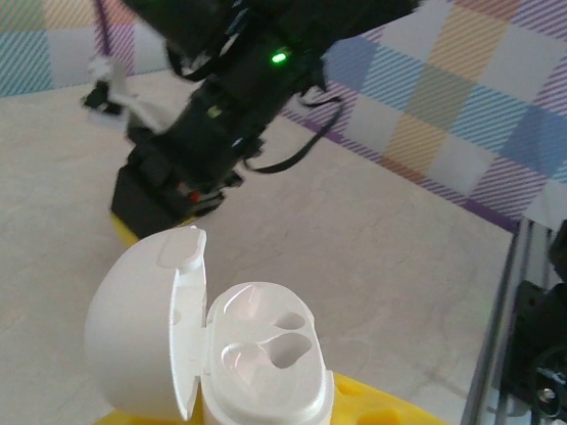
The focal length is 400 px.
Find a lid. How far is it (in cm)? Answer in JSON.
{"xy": [145, 324], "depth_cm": 5.9}
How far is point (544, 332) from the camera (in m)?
0.412
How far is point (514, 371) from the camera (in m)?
0.394
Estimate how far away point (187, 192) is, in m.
0.280
